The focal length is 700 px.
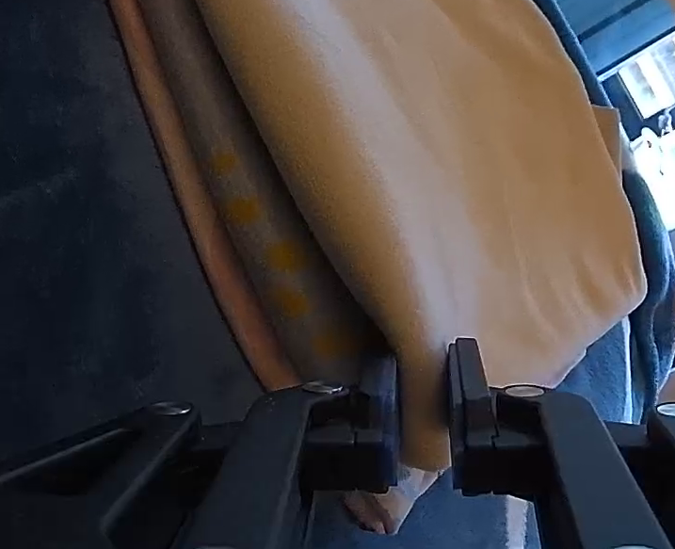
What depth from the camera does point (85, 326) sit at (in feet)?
0.531

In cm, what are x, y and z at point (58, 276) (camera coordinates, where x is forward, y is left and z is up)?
(16.1, 6.7, -0.1)

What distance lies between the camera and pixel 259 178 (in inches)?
6.85

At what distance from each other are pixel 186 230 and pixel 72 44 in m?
0.062

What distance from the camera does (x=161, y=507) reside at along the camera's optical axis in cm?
8.0

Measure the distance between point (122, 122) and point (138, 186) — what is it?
1.9cm

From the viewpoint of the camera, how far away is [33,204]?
16.1cm

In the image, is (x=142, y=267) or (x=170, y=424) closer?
(x=170, y=424)

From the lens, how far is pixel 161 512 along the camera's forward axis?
3.15 inches

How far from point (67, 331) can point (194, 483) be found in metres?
0.082

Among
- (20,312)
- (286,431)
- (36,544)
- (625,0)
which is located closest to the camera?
(36,544)

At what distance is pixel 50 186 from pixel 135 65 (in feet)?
0.149

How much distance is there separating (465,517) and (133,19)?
183 millimetres

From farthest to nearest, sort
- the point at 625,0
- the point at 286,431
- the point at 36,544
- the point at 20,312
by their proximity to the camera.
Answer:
the point at 625,0 → the point at 20,312 → the point at 286,431 → the point at 36,544

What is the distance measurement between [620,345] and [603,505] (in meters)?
0.303

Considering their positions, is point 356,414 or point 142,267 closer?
point 356,414

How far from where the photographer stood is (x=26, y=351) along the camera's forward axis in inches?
5.93

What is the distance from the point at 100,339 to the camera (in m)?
0.163

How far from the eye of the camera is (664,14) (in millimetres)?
448

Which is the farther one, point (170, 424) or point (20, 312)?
point (20, 312)

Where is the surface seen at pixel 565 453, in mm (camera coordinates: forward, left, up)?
(79, -26, -22)

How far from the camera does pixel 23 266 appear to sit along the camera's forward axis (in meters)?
0.156

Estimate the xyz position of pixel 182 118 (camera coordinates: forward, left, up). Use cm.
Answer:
(18.4, 4.2, 4.1)
